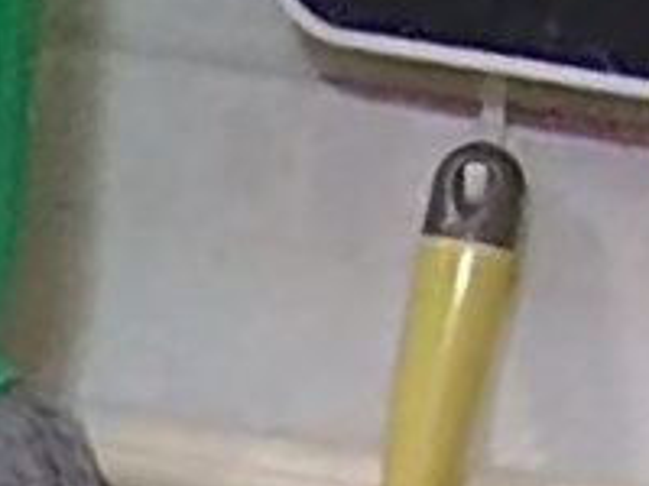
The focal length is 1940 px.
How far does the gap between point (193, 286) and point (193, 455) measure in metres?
0.049

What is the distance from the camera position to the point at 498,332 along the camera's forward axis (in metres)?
0.537

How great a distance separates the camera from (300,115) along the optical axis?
560 mm

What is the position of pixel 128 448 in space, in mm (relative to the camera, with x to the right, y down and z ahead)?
(-56, 59, 564)

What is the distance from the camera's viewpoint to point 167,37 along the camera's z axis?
22.30 inches

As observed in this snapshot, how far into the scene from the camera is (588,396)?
0.560 metres

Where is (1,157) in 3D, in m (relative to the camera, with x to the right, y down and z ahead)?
(-0.081, -0.022, 0.505)

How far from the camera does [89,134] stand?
578mm

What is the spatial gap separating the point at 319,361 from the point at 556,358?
6.9 centimetres

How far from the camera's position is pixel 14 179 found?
0.510 m

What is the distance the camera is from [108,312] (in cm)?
58.2

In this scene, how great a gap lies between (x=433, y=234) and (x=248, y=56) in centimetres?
7.7

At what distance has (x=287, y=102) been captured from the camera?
1.840 ft

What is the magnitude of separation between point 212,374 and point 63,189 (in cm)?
7.0

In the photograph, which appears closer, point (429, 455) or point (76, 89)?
point (429, 455)

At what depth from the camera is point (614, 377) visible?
1.824ft

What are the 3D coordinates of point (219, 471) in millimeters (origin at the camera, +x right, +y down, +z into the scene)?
(-30, 65, 558)

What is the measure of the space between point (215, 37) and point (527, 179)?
0.324ft

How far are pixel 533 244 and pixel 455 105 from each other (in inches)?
1.82
